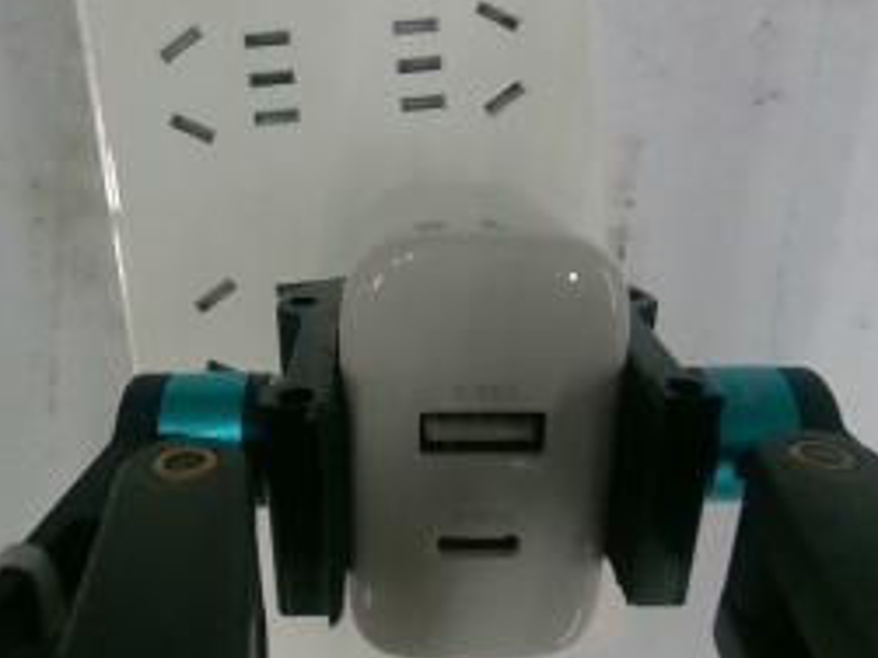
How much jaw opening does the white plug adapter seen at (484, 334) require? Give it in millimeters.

31 millimeters.

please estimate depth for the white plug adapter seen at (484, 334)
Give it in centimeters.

8.7 centimeters.

